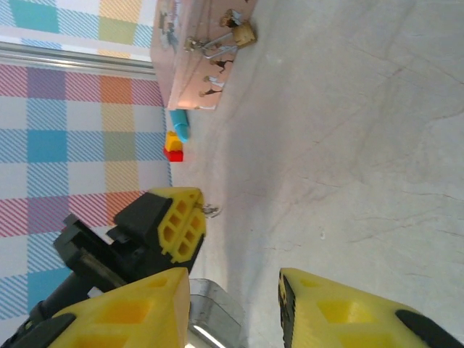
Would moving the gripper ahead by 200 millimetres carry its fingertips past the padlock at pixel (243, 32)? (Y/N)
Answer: N
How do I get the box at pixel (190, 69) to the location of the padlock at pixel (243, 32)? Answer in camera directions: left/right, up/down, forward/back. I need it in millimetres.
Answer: Right 75 millimetres / up 31 millimetres / back 43 millimetres
